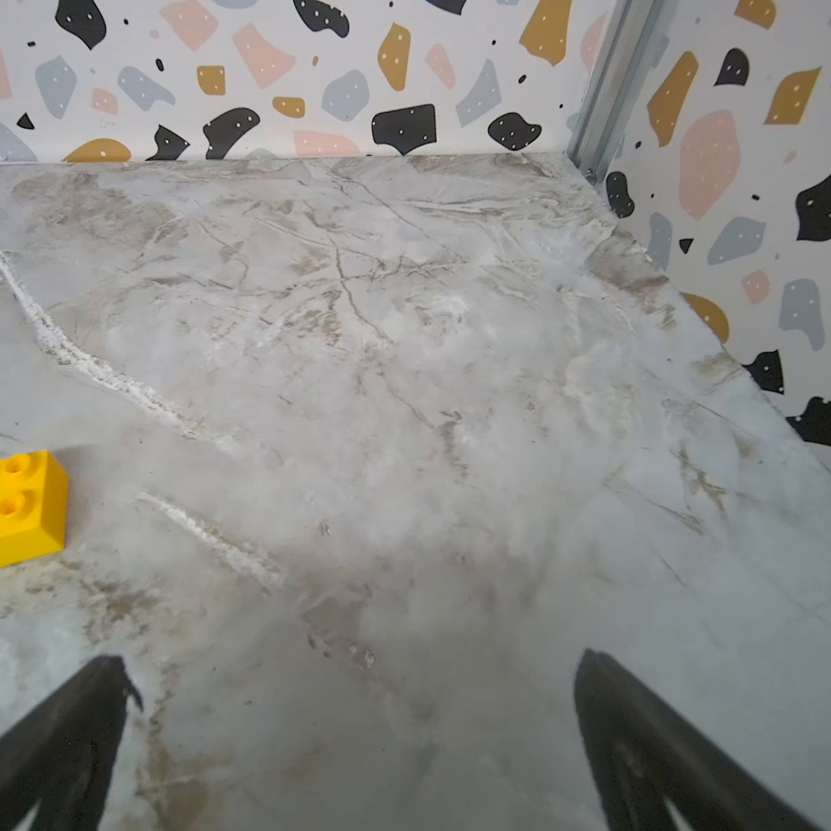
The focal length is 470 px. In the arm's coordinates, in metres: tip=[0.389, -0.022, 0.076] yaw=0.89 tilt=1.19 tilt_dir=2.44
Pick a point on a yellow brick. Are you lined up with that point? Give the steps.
Yellow brick: pixel (1, 526)
Where the gripper would land, going straight down: (349, 737)
Error right in the image ≈ -0.120 m
Error up in the image ≈ 0.052 m
Image right, in the arm's axes = (cos(yaw), sin(yaw)) = (cos(0.89), sin(0.89)) = (0.629, 0.777)
Image up, in the arm's axes = (-sin(yaw), cos(yaw)) = (-0.777, 0.629)
Move = error right × image right + error up × image up = -0.120 × (0.629, 0.777) + 0.052 × (-0.777, 0.629) = (-0.116, -0.061) m
Target = tip + move = (0.389, -0.022) + (-0.116, -0.061) = (0.273, -0.083) m
Distance to move = √((-0.116)² + (-0.061)²) = 0.131 m
Lined up (within 0.02 m)? 0.131 ≥ 0.02, so no
